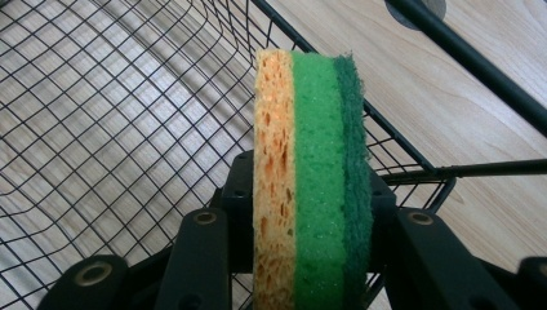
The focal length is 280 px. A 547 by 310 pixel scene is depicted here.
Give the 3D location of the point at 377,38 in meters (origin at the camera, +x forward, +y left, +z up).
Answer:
(0.198, -0.074, 0.082)

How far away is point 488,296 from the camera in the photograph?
0.153ft

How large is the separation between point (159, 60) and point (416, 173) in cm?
15.4

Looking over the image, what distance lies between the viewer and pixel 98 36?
168mm

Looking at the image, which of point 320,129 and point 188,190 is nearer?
point 320,129

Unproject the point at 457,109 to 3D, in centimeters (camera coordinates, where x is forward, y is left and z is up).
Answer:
(19.6, -13.0, 3.2)

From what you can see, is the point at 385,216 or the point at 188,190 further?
the point at 188,190

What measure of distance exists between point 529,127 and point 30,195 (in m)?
0.32

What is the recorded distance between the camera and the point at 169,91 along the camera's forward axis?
16.9 cm

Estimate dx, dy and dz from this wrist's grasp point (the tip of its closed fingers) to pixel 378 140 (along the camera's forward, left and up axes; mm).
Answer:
(64, -58, 16)

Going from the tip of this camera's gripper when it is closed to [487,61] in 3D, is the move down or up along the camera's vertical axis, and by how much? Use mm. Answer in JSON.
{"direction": "up", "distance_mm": 25}

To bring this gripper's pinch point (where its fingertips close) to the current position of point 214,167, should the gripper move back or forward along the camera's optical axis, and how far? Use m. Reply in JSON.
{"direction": "forward", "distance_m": 0.051}

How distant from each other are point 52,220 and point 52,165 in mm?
29

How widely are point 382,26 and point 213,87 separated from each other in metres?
0.13

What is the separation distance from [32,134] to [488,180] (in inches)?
11.11

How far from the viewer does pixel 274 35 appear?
7.32 inches

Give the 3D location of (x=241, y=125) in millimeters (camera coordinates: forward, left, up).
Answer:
(170, 19, 17)

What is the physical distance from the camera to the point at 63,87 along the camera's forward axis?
161 millimetres

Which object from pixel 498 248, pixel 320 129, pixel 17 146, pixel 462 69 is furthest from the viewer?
pixel 462 69

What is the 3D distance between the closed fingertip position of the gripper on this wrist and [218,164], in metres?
0.07

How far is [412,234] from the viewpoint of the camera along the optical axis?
0.06 meters

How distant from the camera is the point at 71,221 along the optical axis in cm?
14.8

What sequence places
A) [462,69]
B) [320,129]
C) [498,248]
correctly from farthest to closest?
[462,69]
[498,248]
[320,129]

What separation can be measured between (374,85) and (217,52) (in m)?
0.11

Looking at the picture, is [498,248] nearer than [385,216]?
No

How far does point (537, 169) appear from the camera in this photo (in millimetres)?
65

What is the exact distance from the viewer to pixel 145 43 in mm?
172
